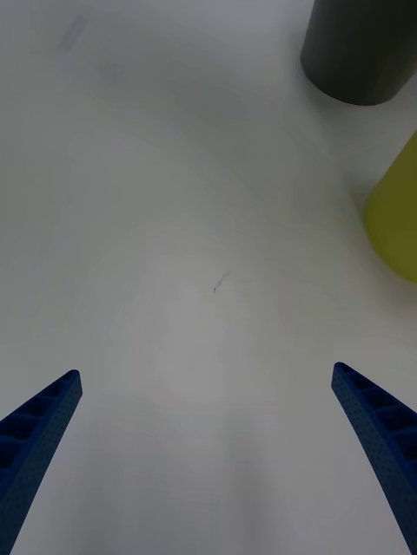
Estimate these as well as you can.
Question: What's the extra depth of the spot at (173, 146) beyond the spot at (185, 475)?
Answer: about 13.5 centimetres

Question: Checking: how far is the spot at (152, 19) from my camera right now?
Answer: about 49.7 centimetres

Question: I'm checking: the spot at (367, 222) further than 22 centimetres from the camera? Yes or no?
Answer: yes

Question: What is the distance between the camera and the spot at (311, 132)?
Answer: about 46.4 centimetres

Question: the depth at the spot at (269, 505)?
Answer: about 28.1 centimetres

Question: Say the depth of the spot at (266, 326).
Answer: about 34.4 centimetres

